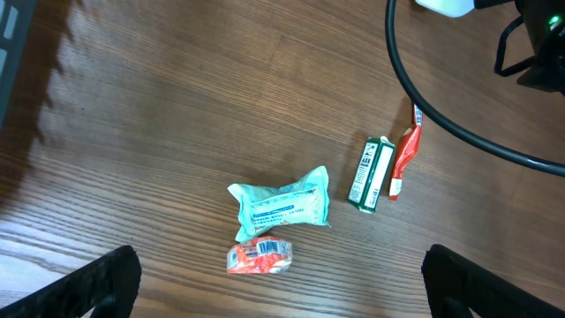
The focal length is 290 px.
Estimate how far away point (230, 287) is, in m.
0.37
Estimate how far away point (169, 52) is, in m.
0.32
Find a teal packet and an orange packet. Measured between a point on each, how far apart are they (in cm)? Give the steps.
Teal packet: pixel (295, 203), depth ~ 33.6 cm
Orange packet: pixel (259, 256), depth ~ 32.9 cm
Difference in the image plane ~ 7.2 cm
Depth difference = 33.6 - 32.9 = 0.7 cm
Total distance = sqrt(difference in the image plane**2 + depth difference**2) = sqrt(7.2**2 + 0.7**2) = 7.2 cm
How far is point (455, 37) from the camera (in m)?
0.43
